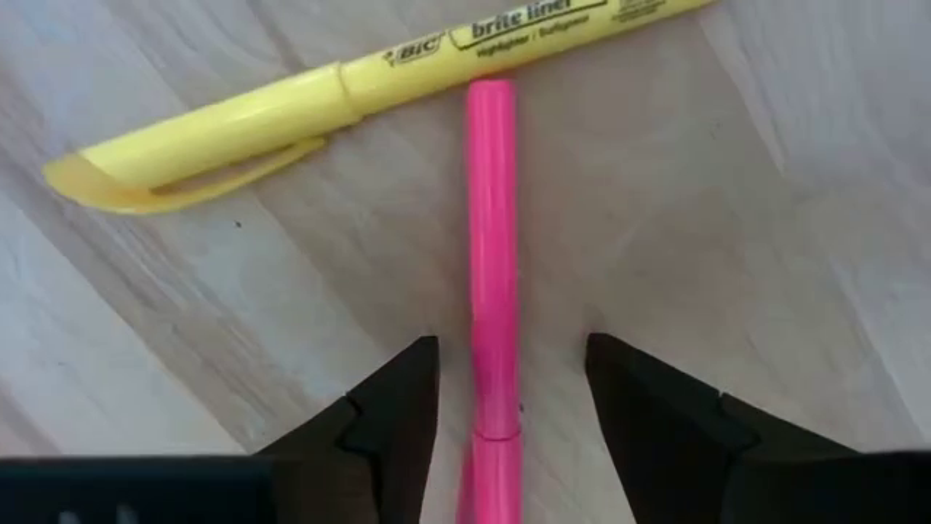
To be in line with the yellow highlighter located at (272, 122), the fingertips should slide 4.5cm to the left.
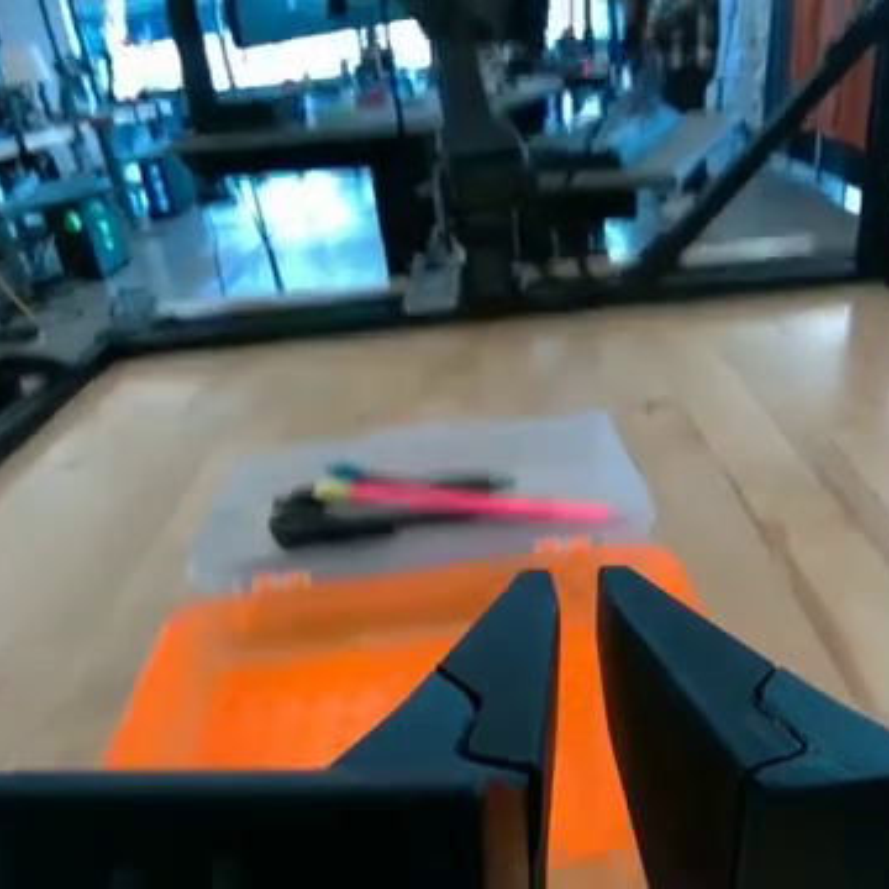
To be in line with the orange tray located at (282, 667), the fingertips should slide 10.2cm to the left.
